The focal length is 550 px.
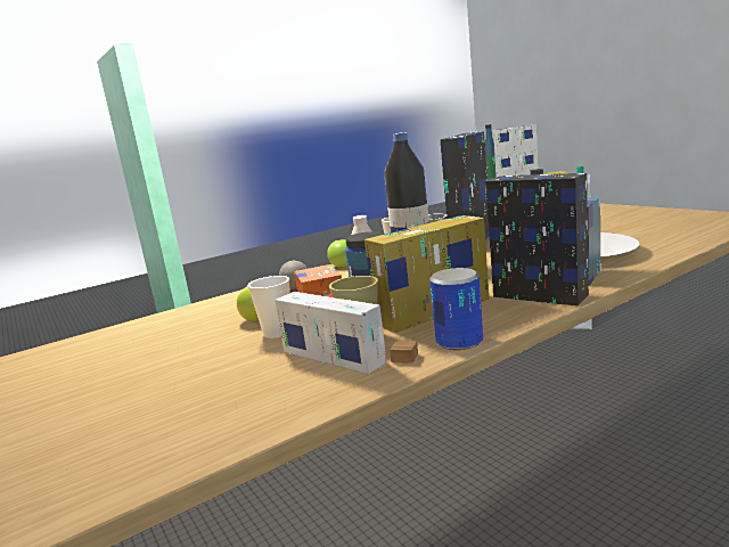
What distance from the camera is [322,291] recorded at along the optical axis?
1.122m

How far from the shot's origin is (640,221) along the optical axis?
4.796 feet

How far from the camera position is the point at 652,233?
1336 mm

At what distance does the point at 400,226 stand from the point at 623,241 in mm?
509

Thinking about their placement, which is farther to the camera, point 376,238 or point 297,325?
point 376,238

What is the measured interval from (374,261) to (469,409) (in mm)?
1392

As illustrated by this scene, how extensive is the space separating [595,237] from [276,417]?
2.284 ft

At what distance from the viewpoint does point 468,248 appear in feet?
3.219

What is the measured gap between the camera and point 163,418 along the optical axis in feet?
2.444

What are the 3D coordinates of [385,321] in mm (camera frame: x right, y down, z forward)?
(36, 83, 944)

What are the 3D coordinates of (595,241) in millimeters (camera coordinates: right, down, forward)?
(442, -62, 1048)

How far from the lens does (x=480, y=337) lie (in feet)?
2.738

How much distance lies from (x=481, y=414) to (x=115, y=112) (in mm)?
2005

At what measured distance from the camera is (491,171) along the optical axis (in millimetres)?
2783

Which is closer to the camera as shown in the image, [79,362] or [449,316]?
[449,316]

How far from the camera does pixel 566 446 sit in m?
1.840

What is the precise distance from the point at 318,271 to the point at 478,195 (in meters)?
0.504

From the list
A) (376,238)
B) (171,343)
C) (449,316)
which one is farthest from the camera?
(171,343)

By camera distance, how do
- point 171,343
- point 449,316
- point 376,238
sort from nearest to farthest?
point 449,316, point 376,238, point 171,343

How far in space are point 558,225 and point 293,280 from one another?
1.870ft

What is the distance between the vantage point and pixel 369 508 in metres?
1.677

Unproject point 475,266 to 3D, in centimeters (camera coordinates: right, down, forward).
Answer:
(20.1, -1.3, 99.7)
